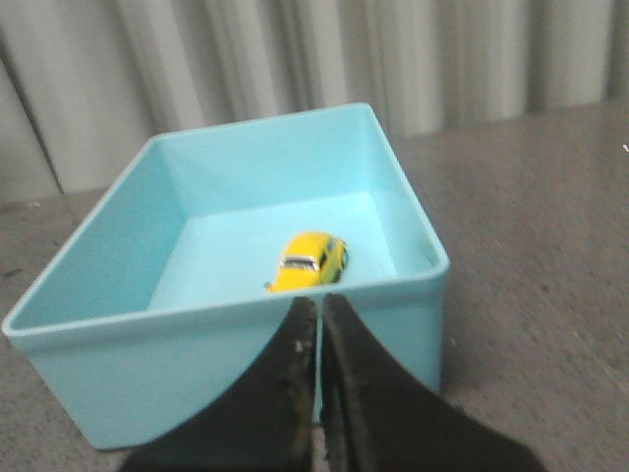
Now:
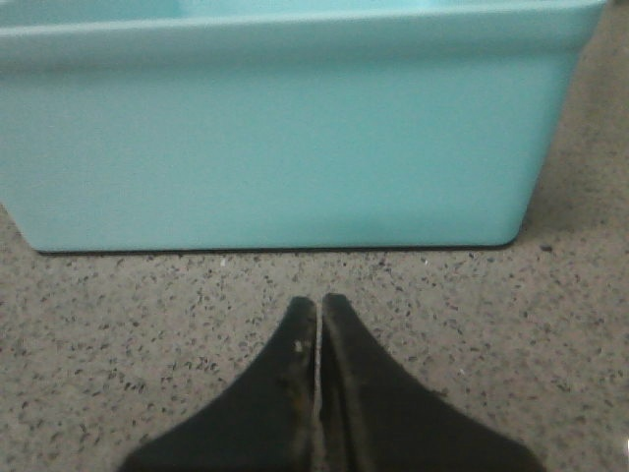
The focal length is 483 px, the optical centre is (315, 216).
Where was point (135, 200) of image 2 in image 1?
[166, 408]
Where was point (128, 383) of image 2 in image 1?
out of view
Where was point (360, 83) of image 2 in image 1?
hidden
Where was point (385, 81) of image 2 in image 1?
hidden
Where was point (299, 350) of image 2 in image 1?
on the gripper
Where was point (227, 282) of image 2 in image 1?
hidden
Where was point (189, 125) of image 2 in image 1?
[202, 362]
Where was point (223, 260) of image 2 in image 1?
hidden
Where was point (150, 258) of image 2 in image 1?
hidden
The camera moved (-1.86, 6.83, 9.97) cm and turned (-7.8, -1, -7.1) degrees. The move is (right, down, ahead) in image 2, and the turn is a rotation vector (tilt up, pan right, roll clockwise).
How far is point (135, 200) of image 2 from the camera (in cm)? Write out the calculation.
Match in image 1: (166, 408)
Lens distortion: small
With the camera's turn undone = (166, 408) rotated by (7.8, 1, 7.1) degrees = (163, 317)
Disparity in y = 317 - 200 = 117 px
Pixels from centre = 317 - 216 = 101 px
Depth = (focal length · move down - pixels from centre · move ahead) / disparity = (483 · 6.83 - 101 · 9.97) / 117 = (3298.89 - 1006.97) / 117 = 2291.92 / 117 = 19.6 cm
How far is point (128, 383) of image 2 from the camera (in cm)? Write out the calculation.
Match in image 1: out of view, so can't triangulate
Depth by eye ≈ 16.8 cm
